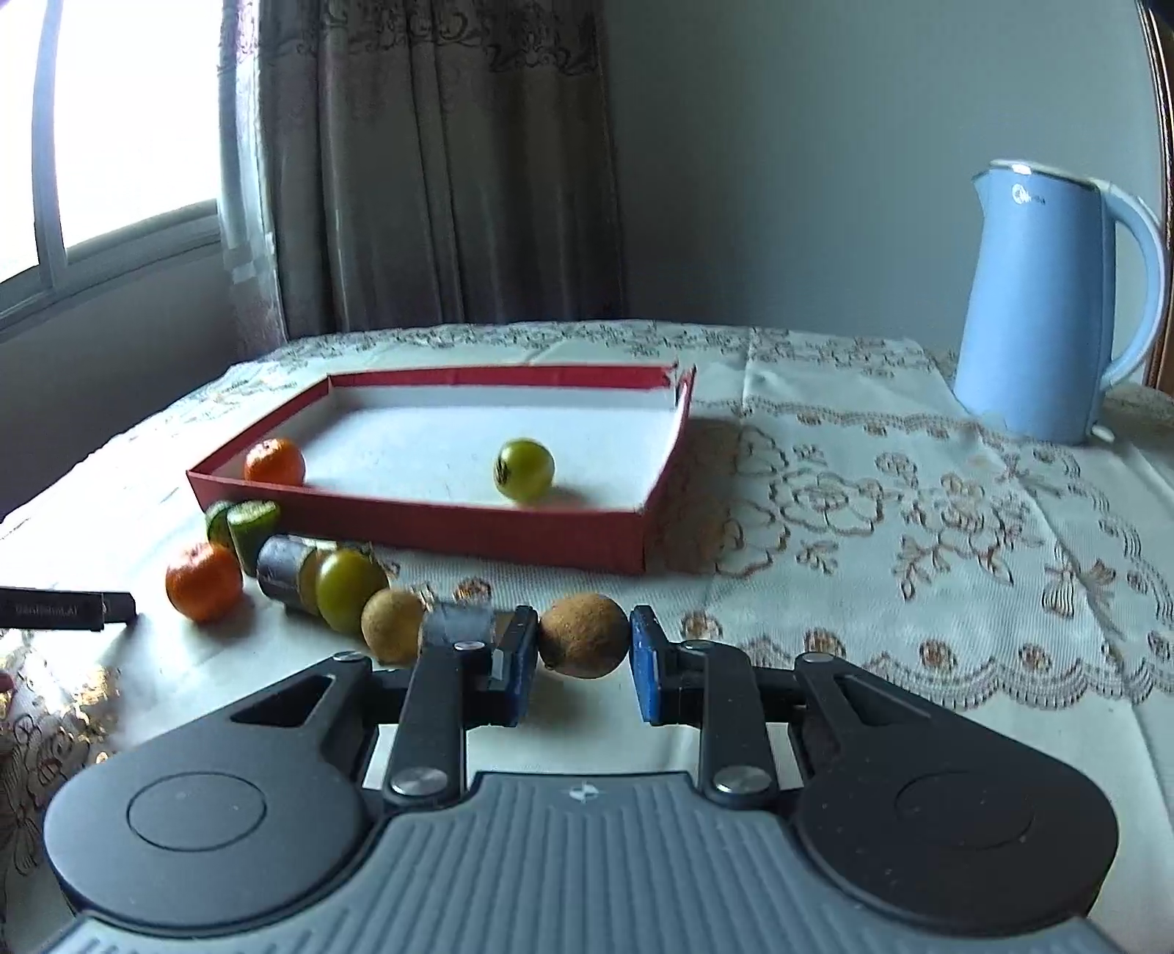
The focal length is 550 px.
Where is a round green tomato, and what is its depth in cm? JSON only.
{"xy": [523, 468], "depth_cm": 29.5}
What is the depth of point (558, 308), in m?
1.263
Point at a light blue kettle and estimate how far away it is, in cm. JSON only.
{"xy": [1037, 369], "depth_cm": 32.3}
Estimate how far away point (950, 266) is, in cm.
81.5
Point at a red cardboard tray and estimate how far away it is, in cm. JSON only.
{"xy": [401, 448], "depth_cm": 38.2}
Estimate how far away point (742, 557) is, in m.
0.254
